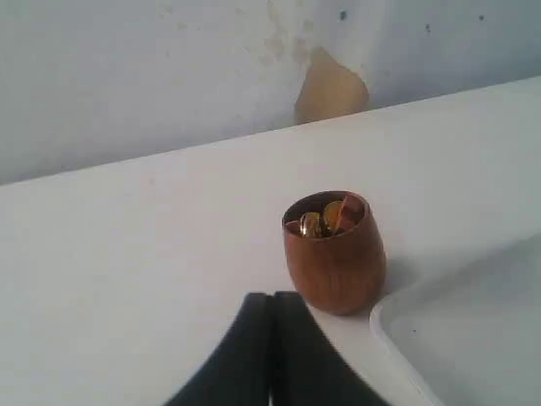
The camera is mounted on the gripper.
**Is point <329, 122> further away from the camera than the brown wooden cup located at <333, 252>? Return a boolean.**
true

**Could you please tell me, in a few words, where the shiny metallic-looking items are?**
Inside the brown cup

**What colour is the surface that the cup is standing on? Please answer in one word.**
White

**Would you say point <520, 215> is behind point <411, 400>, depth-wise, from the camera's view? Return a boolean.**
true

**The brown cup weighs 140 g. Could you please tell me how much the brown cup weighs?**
The brown cup weighs 140 g.

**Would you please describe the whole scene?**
A rounded brown cup holding some shiny items stands on a white surface, beside the edge of a white tray-like object. Behind it is a pale wall with some marks and a tan patch or object near the surface. A dark, tapered shape, probably part of the gripper, reaches in from the bottom of the view.

**Distance between point <520, 215> and the brown wooden cup located at <333, 252> please
[inches]**
7.6 inches

**Pick the farther one: point <52, 386> or the tray located at <493, 340>.**
point <52, 386>

